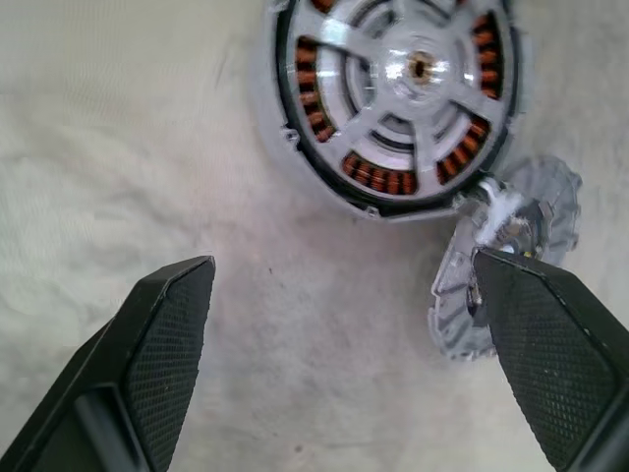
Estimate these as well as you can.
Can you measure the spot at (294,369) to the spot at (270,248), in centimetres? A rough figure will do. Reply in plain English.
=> The actual distance between the spot at (294,369) and the spot at (270,248) is close to 5 cm.
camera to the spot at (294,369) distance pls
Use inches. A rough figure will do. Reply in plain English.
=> The distance from the camera to the spot at (294,369) is 6 in.
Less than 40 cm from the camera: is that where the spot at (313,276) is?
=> Yes.
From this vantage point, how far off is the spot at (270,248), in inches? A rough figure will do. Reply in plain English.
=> Seen from the camera, the spot at (270,248) lies at a depth of 5 in.
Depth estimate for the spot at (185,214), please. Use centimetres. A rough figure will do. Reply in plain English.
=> The camera sees the spot at (185,214) at a depth of 13 cm.
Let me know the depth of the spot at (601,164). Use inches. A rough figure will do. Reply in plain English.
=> The spot at (601,164) is at a depth of 8 in.
